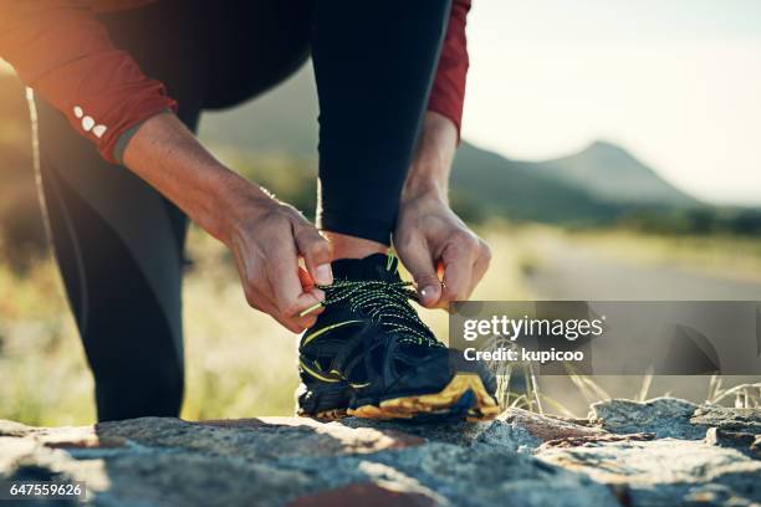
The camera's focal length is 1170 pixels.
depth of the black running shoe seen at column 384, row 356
The black running shoe seen at column 384, row 356 appears at a camera distance of 106.7 centimeters.
